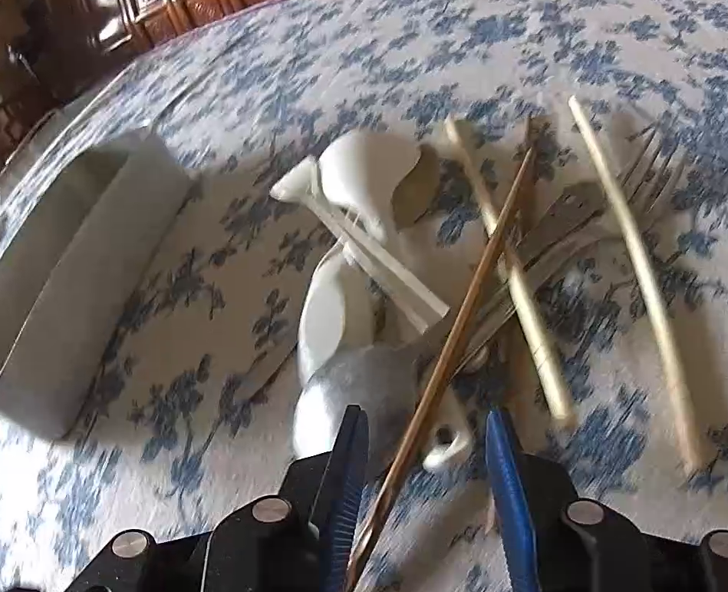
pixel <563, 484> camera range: 3.3 inches
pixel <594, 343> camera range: 5.8 inches
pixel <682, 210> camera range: 6.4 inches
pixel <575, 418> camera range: 5.3 inches
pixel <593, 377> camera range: 5.5 inches
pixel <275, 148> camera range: 12.0 inches
